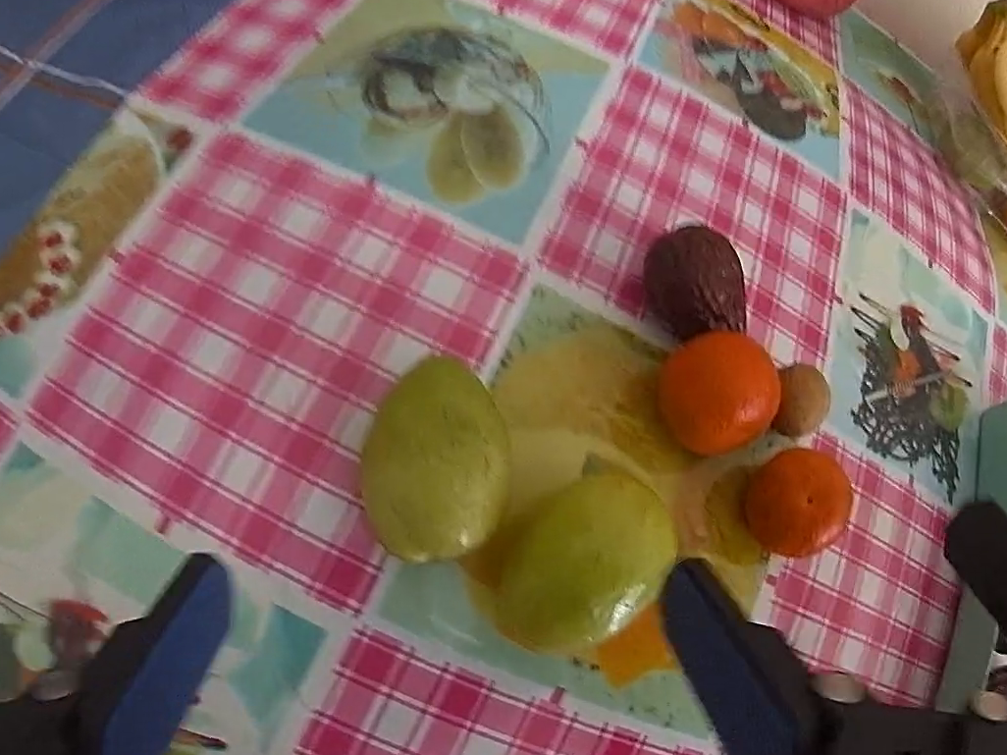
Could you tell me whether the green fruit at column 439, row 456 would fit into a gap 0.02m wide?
no

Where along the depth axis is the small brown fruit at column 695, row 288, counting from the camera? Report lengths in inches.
6.9in

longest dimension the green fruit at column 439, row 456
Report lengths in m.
0.051m

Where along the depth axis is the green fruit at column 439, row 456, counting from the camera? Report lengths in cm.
13.8cm

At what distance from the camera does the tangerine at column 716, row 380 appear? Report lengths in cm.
16.0cm

